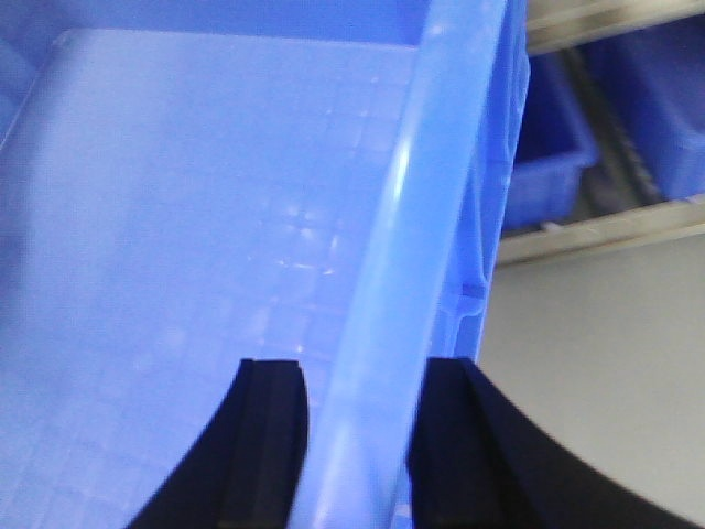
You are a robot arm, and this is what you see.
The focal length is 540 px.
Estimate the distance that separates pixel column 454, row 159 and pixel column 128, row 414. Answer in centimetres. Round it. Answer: 23 cm
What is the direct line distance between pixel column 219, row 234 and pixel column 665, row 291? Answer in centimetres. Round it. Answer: 96 cm
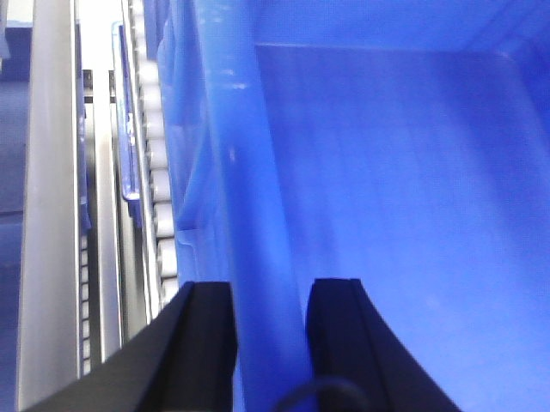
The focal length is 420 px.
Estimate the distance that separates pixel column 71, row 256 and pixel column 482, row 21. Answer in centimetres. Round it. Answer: 38 cm
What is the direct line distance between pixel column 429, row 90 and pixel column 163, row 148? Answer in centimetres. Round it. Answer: 25 cm
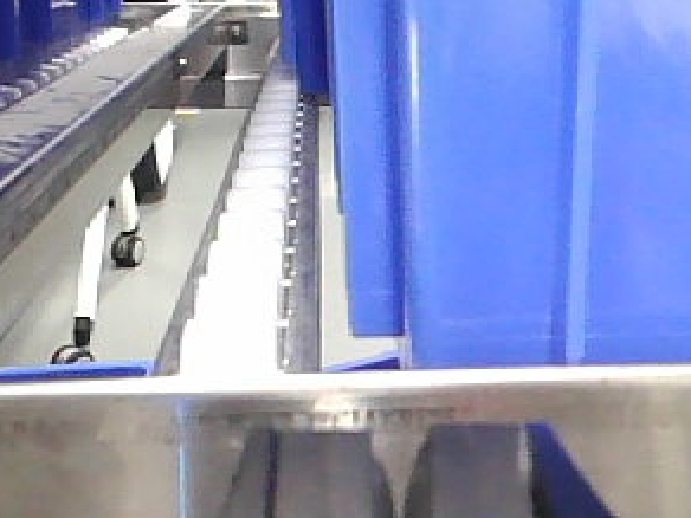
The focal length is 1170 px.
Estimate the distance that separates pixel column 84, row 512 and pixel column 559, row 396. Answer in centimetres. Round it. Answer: 9 cm
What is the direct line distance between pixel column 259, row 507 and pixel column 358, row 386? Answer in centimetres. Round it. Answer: 12 cm
